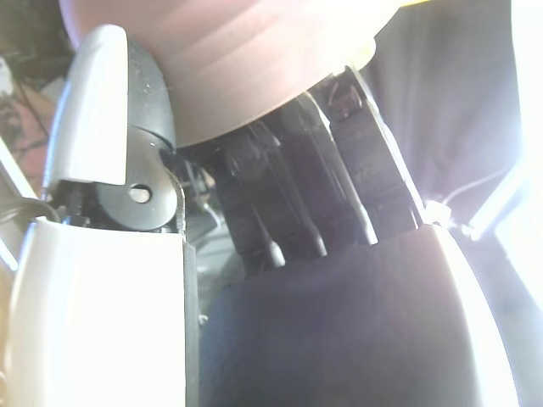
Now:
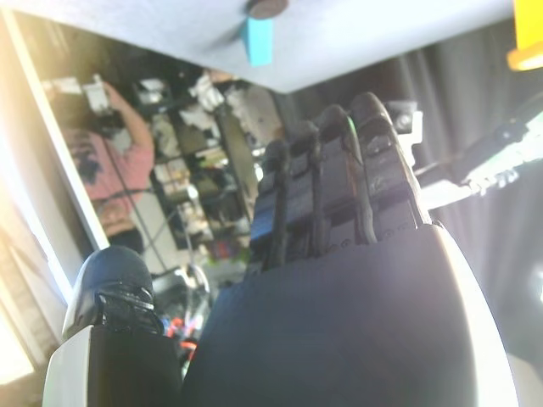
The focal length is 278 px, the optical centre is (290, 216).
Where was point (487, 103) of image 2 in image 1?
[407, 55]
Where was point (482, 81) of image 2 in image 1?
[403, 33]
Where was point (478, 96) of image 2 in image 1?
[400, 47]
